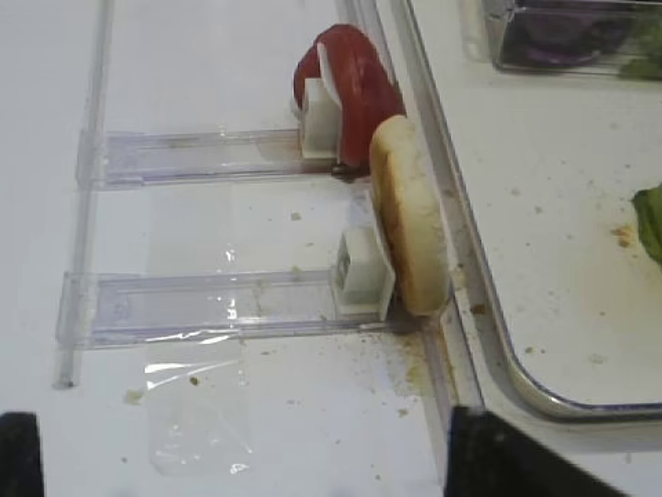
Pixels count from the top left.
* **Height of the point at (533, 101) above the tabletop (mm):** 0
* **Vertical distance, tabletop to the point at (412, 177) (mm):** 87
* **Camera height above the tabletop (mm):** 274
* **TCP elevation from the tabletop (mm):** 158
